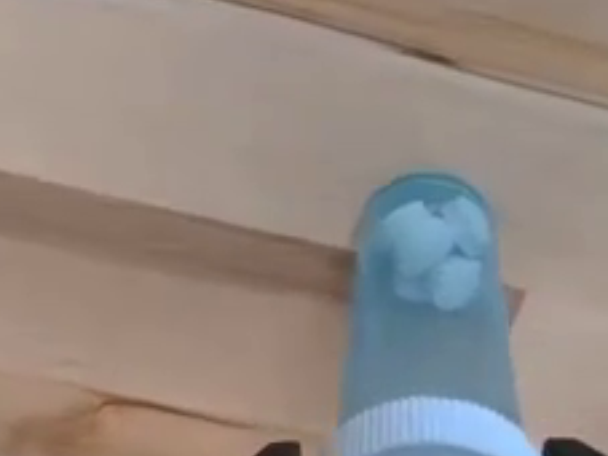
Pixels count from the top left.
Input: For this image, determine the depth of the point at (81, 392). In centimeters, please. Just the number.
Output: 16.9
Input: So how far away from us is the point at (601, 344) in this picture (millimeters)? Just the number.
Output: 151
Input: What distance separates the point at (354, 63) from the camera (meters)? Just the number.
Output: 0.129
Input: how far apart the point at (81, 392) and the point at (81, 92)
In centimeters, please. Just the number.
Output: 6.2
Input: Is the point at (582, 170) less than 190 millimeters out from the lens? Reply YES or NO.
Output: YES.
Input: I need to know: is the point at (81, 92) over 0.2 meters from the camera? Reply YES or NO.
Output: NO.
